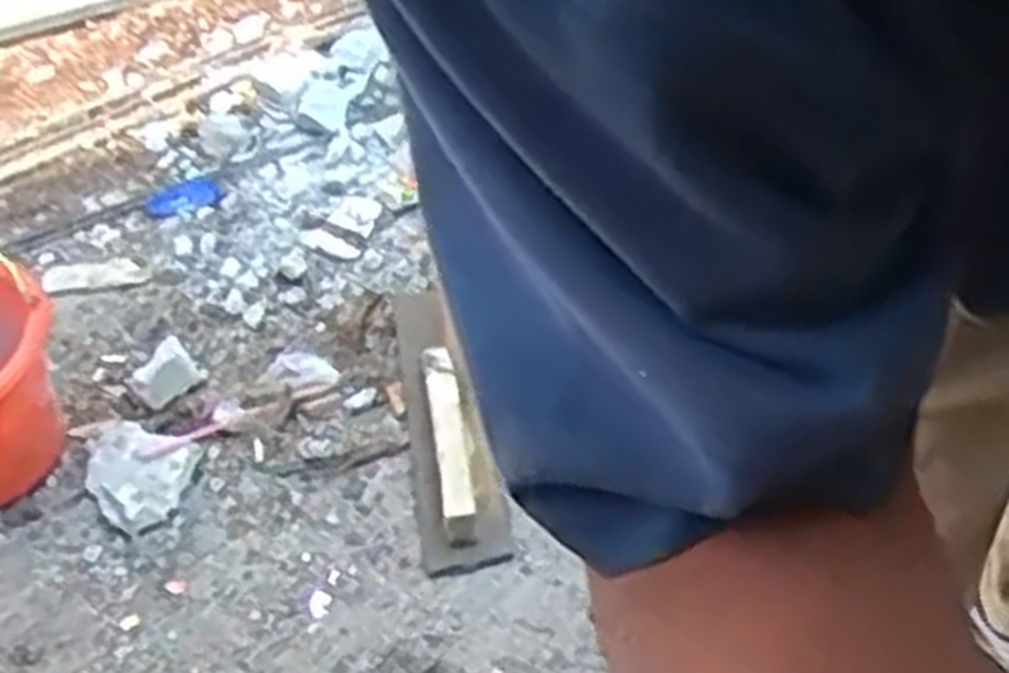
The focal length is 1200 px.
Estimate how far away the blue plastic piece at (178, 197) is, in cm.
181.9
